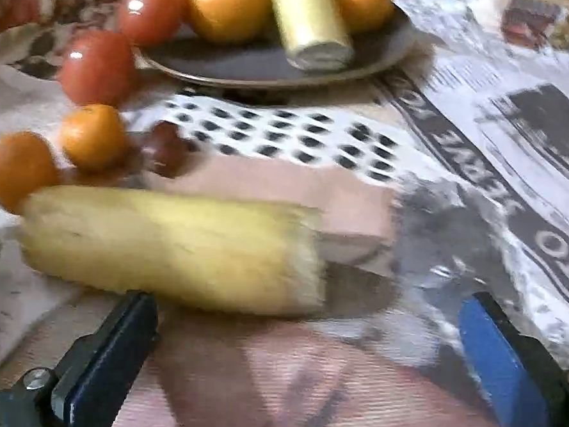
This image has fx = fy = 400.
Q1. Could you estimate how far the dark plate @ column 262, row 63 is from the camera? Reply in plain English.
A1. The distance between the lens and the dark plate @ column 262, row 63 is 241mm.

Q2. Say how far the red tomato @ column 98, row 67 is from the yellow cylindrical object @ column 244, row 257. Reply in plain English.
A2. Measured point to point, the red tomato @ column 98, row 67 and the yellow cylindrical object @ column 244, row 257 are 160mm apart.

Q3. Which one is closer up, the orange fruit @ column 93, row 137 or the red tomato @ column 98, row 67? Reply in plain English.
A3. The nearer to the camera, of the orange fruit @ column 93, row 137 and the red tomato @ column 98, row 67, is the orange fruit.

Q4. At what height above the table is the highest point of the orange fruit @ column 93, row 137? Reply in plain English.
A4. Measured up from the table, the highest point of the orange fruit @ column 93, row 137 is at 27mm.

